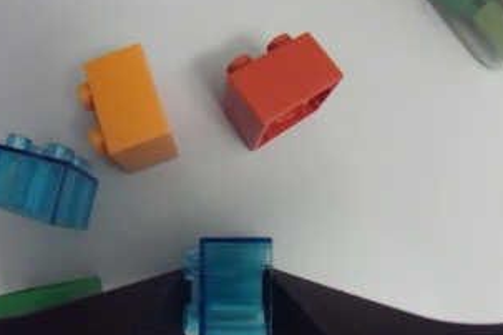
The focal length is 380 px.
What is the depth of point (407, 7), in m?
0.154
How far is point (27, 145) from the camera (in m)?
0.103
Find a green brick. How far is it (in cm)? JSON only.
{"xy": [17, 304], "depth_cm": 9.2}
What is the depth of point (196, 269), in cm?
10.0
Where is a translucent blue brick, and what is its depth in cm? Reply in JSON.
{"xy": [35, 181], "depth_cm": 10.0}
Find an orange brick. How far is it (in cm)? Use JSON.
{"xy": [131, 138], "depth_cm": 10.3}
